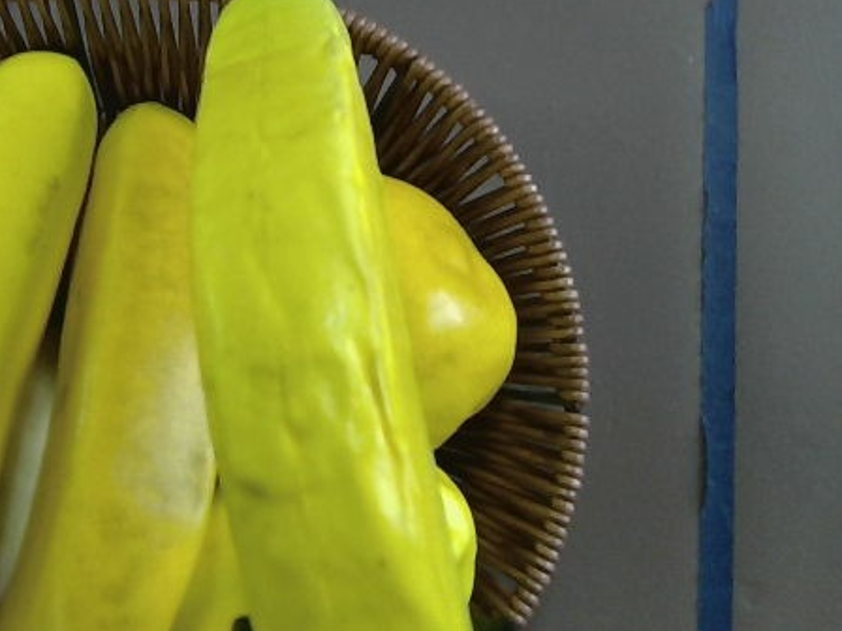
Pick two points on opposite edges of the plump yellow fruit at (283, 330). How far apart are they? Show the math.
True size ≈ 3.0 cm
Edge pixels: (201, 347), (400, 307)
Size in the image = √((400 - 201)² + (347 - 307)²) = 203 px
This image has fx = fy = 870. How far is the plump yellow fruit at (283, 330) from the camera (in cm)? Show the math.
Depth = focal length × true size / size in the image = 870 × 3.0 / 203 = 12.9 cm
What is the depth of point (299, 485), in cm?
11.6
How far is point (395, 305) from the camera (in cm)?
13.3
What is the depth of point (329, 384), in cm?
11.8
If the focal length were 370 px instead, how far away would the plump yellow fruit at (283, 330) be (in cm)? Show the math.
Depth = focal length × true size / size in the image = 370 × 3.0 / 203 = 5.5 cm
